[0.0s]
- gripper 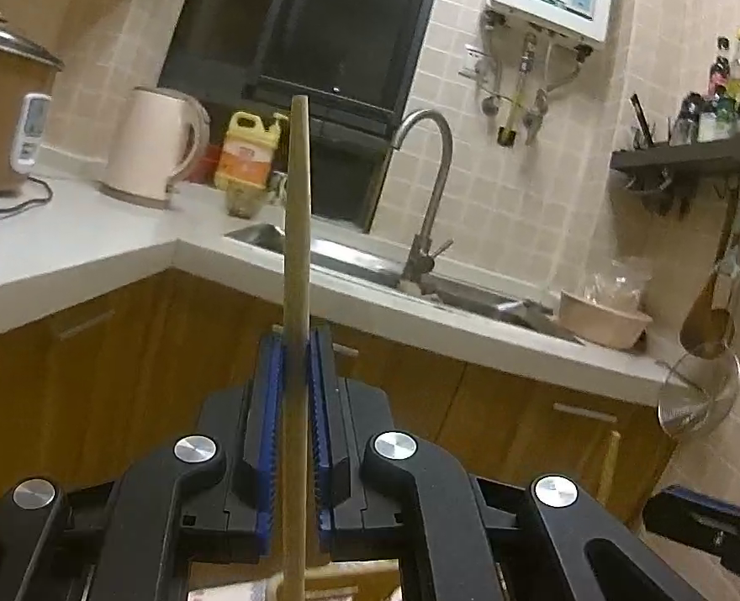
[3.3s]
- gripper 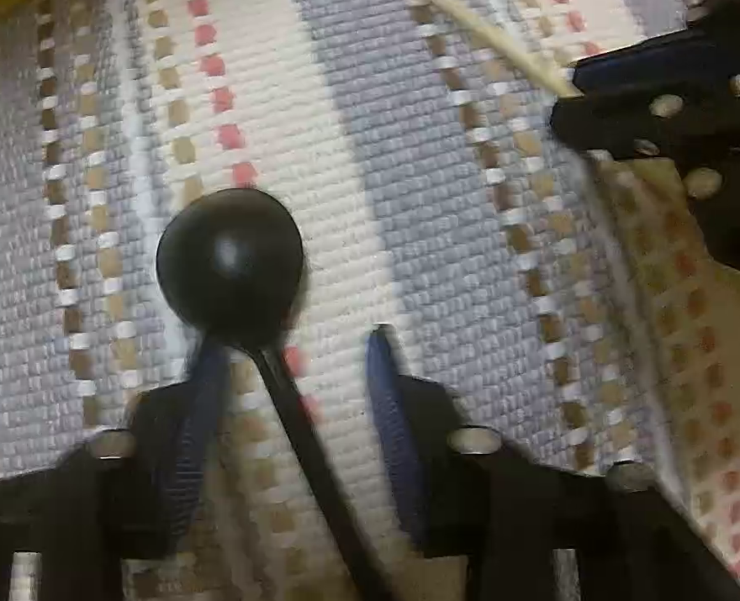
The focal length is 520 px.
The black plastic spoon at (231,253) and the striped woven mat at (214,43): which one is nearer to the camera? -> The black plastic spoon
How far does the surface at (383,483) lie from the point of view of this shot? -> Around 0.129 metres
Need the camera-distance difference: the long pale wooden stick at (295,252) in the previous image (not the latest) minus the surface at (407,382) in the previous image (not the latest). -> Around -0.726 metres
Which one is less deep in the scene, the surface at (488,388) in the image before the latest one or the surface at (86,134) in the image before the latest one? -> The surface at (488,388) in the image before the latest one
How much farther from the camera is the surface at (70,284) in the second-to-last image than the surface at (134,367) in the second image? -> 0.353 metres
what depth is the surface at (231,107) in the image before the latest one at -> Around 1.363 metres
